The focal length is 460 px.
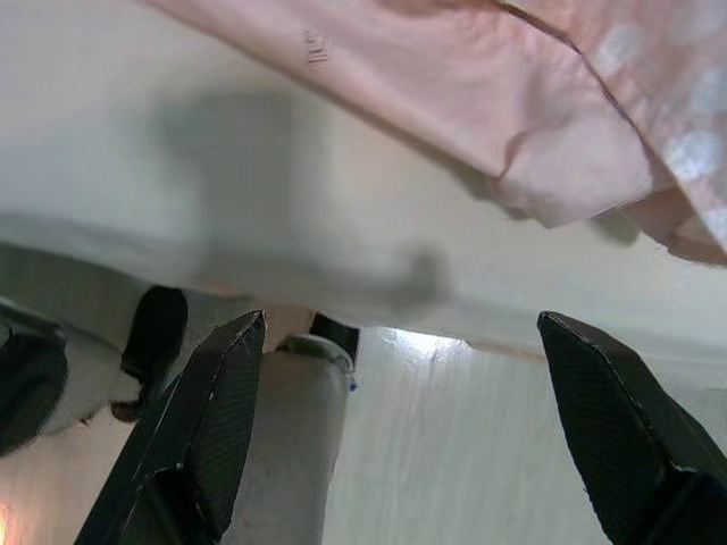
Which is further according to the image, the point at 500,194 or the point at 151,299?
the point at 151,299

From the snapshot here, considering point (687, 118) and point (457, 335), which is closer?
point (687, 118)

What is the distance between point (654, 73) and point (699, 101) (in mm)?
17

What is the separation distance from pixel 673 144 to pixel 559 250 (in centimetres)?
4.9

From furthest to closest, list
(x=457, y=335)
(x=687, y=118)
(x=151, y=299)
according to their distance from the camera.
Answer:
(x=151, y=299) → (x=457, y=335) → (x=687, y=118)

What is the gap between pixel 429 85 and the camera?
0.17 m

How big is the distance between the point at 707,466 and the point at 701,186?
4.21 inches

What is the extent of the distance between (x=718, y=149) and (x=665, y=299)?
62mm

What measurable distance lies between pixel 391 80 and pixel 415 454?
581mm

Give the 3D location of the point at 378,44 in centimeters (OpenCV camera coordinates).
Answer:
(0.6, -8.1, 16.7)

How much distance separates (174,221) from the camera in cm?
18.0

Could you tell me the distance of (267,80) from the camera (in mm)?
172

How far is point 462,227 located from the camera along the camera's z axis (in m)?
0.17

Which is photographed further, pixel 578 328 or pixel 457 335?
pixel 457 335

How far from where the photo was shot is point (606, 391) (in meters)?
0.08

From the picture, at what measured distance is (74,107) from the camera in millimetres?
179

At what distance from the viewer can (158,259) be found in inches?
7.48

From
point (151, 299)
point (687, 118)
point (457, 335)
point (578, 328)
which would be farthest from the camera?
point (151, 299)

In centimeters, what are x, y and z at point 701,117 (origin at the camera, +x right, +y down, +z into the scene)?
(10.2, -4.4, 13.7)

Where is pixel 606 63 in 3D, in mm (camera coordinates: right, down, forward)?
(84, -70, 157)

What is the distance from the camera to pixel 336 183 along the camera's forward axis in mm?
173

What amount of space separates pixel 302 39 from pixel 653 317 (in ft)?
0.56

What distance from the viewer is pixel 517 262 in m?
0.17
